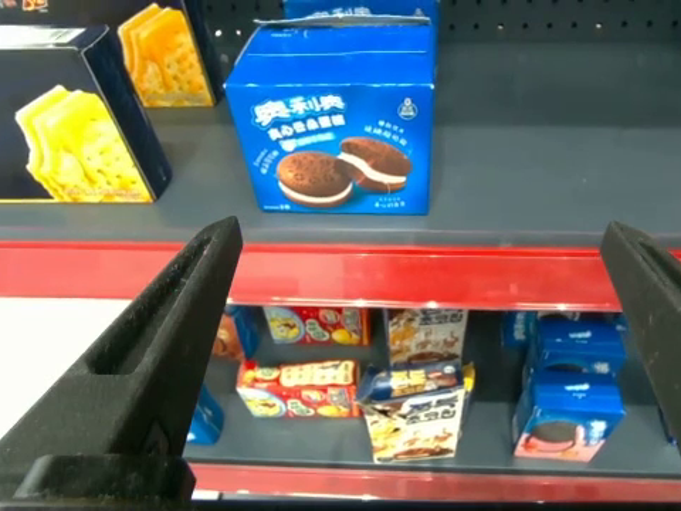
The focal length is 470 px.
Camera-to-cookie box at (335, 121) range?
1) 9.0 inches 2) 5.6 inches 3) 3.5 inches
1
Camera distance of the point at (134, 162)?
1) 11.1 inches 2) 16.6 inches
1
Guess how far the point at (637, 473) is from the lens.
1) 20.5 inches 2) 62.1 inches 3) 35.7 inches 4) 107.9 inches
1
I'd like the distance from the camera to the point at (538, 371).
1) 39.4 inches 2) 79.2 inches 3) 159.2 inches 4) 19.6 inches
4
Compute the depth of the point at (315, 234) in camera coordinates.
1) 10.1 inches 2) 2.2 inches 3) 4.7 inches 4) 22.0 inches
1
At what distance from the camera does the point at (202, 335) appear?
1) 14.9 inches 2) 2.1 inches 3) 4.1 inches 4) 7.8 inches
3
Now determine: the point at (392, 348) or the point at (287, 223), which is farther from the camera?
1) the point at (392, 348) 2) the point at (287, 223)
1
